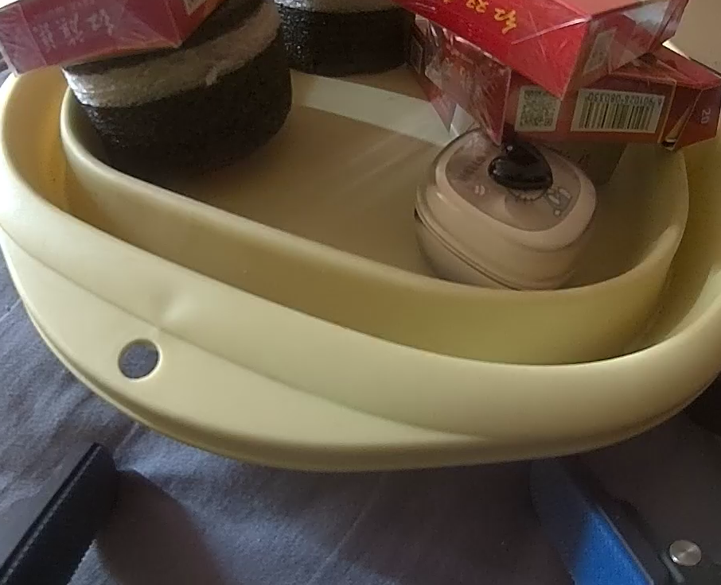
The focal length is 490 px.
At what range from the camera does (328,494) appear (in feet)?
0.343

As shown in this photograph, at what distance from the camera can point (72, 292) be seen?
7.2cm

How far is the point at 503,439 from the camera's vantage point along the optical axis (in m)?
0.064

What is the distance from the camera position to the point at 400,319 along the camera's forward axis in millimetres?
81

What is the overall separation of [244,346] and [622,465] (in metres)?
0.098

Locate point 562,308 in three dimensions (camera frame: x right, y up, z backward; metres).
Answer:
(0.036, -0.003, -0.082)

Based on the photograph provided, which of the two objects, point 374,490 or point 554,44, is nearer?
point 554,44

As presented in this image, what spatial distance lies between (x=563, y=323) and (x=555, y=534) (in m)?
0.048

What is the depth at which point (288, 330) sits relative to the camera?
0.066 m

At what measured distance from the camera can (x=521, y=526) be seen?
101 mm

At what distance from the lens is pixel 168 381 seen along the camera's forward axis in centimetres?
6.5

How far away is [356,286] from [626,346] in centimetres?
6.0

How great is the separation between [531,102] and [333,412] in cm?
7.5

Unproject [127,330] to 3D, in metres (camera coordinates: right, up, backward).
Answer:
(-0.035, -0.006, -0.069)

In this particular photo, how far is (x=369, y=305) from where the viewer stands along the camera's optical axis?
8.0 centimetres

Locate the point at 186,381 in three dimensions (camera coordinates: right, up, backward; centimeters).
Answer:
(-2.4, -1.2, -6.6)

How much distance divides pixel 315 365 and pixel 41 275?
0.053 metres

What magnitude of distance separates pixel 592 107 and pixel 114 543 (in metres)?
0.147

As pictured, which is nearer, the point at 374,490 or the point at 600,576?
the point at 600,576

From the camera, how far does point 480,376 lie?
6.5 centimetres

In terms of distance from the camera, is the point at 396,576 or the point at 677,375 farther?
the point at 396,576
